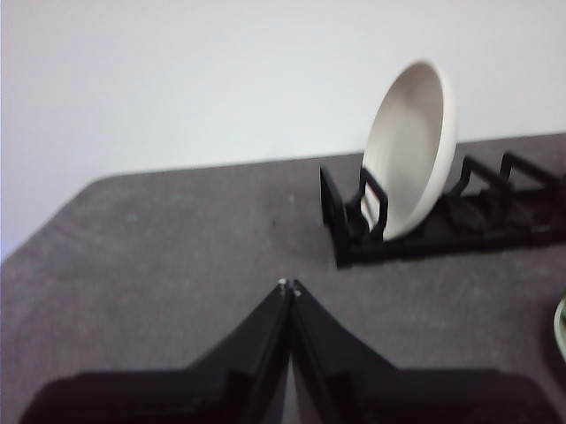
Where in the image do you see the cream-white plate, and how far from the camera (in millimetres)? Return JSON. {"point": [409, 147], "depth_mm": 465}
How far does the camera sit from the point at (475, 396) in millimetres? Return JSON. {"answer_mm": 53}
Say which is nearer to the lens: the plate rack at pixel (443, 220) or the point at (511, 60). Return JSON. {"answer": "plate rack at pixel (443, 220)"}
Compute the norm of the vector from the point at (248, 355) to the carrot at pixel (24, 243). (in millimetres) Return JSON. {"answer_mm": null}
